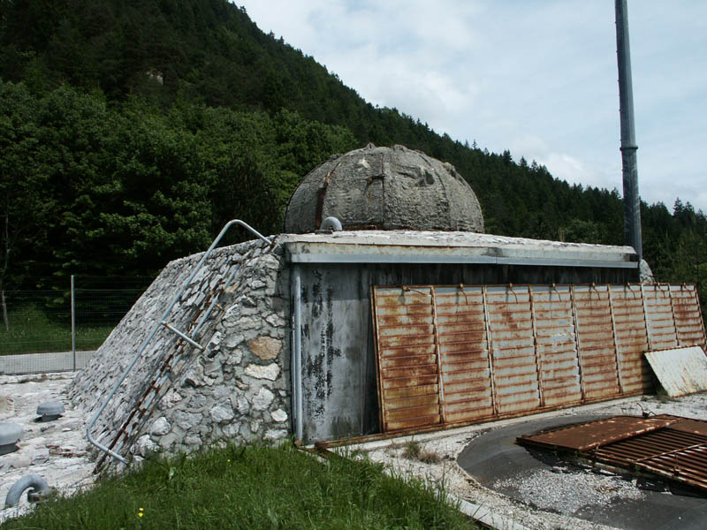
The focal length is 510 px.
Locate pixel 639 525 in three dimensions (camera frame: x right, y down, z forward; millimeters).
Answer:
(1984, 1806, 3508)

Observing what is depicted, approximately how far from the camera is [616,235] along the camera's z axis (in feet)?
165

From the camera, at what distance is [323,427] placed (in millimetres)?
5723

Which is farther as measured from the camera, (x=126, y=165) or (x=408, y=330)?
(x=126, y=165)

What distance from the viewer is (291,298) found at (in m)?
5.80

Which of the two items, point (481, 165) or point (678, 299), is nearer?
point (678, 299)

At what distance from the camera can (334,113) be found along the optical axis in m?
58.2

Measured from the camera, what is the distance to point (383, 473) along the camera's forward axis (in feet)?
13.6

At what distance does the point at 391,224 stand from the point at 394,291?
2111 mm

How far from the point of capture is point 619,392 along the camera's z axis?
7.70 metres

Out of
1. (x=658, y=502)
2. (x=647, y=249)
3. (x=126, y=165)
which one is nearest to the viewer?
(x=658, y=502)

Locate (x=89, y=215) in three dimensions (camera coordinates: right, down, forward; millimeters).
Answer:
(-12009, -2233, 23016)

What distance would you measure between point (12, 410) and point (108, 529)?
7045 millimetres

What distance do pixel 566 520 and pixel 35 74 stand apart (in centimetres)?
3950

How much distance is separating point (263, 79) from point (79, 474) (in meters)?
53.6

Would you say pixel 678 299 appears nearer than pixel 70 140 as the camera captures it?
Yes

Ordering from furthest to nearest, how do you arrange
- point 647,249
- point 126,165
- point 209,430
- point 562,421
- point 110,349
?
point 647,249, point 126,165, point 110,349, point 562,421, point 209,430

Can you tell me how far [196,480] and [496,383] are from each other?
3.95 metres

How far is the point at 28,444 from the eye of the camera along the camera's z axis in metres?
6.55

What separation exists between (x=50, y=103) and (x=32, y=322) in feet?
53.2

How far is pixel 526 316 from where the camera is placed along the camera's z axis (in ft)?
23.0

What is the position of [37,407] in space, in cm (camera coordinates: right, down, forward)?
(-517, 234, 827)

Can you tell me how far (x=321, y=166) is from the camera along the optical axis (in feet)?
29.8
